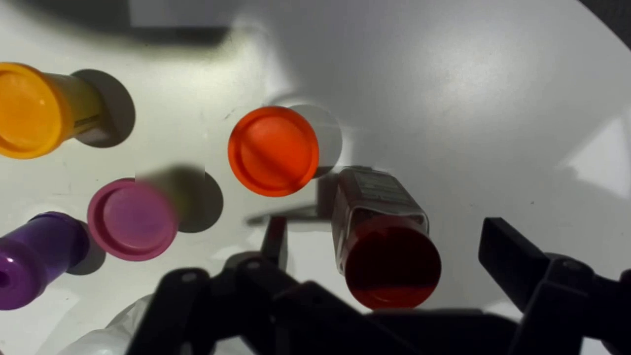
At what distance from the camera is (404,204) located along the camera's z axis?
19.1 cm

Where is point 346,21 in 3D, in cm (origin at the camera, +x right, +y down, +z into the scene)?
(1.8, -10.1, 23.2)

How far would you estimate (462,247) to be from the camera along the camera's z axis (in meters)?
0.28

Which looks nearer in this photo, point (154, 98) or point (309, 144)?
point (309, 144)

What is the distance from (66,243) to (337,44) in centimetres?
23.2

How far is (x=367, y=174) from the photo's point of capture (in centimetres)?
24.3

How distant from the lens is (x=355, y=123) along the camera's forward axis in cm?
25.1

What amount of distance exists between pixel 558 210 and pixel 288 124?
0.22m

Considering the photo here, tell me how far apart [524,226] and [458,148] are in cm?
8.3

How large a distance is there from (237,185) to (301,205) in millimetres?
49

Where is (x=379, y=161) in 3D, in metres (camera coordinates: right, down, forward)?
(0.044, -0.013, 0.259)

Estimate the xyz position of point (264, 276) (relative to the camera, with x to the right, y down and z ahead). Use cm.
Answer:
(-1.6, 2.9, 11.0)

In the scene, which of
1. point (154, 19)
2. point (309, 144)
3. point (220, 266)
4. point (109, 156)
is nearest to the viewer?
point (309, 144)

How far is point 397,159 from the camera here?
258mm

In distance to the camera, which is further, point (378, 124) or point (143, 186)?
point (378, 124)

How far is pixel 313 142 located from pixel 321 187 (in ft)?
0.22

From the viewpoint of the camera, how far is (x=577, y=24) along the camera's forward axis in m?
0.23

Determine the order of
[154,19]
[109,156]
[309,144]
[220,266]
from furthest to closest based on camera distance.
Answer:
[220,266] > [109,156] > [154,19] > [309,144]

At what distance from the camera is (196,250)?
0.908 feet

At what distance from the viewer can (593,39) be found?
0.777ft

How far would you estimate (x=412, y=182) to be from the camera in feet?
0.86

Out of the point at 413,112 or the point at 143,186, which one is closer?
the point at 143,186

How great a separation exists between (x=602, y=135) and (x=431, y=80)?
12.9 centimetres
